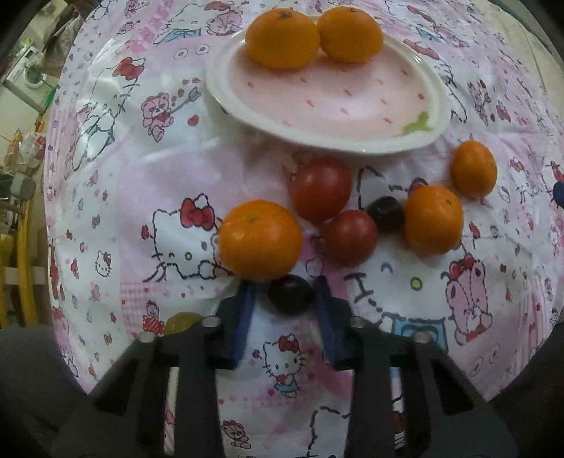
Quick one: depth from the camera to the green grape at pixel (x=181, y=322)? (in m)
The depth is 0.103 m.
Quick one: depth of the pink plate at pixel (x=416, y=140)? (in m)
The depth is 0.109 m.
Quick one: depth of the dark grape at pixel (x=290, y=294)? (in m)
The depth is 0.109 m.
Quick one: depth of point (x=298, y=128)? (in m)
The depth is 0.125 m.
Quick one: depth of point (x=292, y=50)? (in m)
The depth is 0.128 m.
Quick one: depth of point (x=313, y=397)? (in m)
The depth is 0.096 m.
